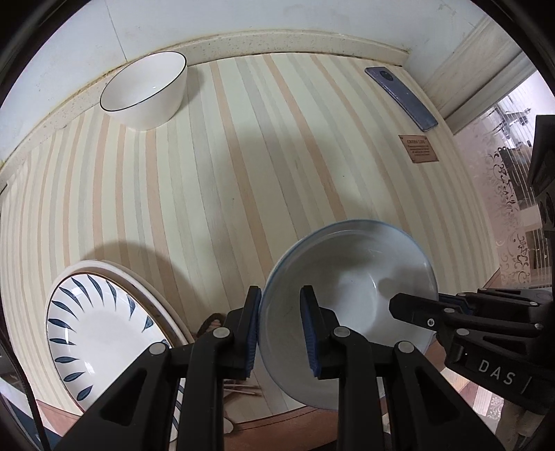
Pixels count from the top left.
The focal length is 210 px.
The spot at pixel (265, 214) to the spot at pixel (164, 180), how far? (Unit: metres) Roughly is fine. -> 0.11
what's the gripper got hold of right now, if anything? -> The gripper's black fingers are on a grey bowl.
How big is the depth gap between the phone @ (402, 97) and the spot at pixel (230, 133)? (Unit: metres) Roughly is fine. -> 0.06
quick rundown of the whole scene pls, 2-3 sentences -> A black gripper is at a grey bowl on a striped tabletop. There are stacked plates at the lower left and a small white cup or bowl at the upper left. A dark phone and a brown rectangular patch are at the upper right.
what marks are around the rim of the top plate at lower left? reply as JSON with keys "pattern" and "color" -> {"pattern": "leaf-shaped marks", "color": "blue"}
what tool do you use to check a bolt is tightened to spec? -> A torque wrench
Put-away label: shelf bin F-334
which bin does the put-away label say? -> The label says bin F-334.
